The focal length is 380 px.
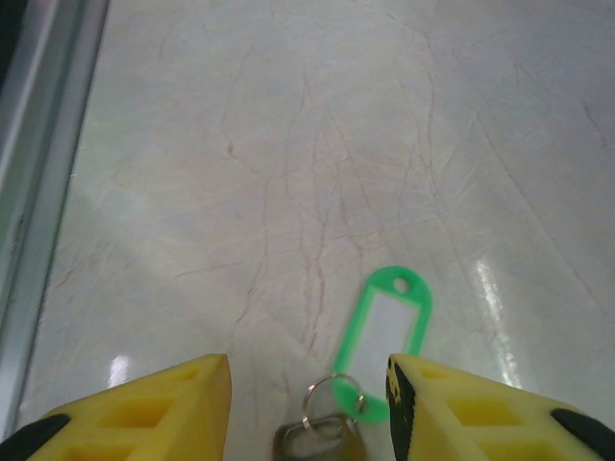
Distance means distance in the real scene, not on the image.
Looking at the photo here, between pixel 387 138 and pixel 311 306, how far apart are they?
0.074 meters

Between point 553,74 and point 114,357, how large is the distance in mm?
213

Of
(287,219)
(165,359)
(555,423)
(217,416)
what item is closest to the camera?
(555,423)

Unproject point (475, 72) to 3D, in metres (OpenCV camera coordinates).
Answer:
(0.078, -0.072, 0.170)

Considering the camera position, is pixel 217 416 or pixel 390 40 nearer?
pixel 217 416

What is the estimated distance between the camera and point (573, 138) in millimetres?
158

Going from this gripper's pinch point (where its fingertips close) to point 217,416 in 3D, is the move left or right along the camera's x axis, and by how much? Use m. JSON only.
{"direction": "left", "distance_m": 0.020}

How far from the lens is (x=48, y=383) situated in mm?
102

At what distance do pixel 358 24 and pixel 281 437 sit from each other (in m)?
0.175

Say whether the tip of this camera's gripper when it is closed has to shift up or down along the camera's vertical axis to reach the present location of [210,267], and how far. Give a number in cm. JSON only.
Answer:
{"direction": "up", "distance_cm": 2.4}

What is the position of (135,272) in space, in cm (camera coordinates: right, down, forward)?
(-5.2, 1.3, 11.7)

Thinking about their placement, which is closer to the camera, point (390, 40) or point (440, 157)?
point (440, 157)

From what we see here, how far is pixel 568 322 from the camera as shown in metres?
0.122

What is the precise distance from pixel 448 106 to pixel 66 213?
0.152 m

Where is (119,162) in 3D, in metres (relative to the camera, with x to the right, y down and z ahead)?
(-0.065, -0.025, 0.134)

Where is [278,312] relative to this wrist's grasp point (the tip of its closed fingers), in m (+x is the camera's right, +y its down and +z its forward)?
(-0.009, -0.010, 0.023)

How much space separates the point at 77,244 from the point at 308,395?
3.37 inches

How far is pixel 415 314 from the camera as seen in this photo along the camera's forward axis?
0.119 meters

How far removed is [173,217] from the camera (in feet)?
0.414

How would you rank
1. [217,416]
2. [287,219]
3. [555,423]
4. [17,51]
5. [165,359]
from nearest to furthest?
[555,423] < [217,416] < [165,359] < [287,219] < [17,51]

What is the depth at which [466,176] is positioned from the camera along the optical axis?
0.473ft

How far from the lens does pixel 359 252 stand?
0.127 meters

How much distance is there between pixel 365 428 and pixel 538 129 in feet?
0.457

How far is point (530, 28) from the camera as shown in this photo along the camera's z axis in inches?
7.40

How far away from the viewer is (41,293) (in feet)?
0.369

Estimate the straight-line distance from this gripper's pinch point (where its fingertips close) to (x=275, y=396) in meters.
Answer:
0.019
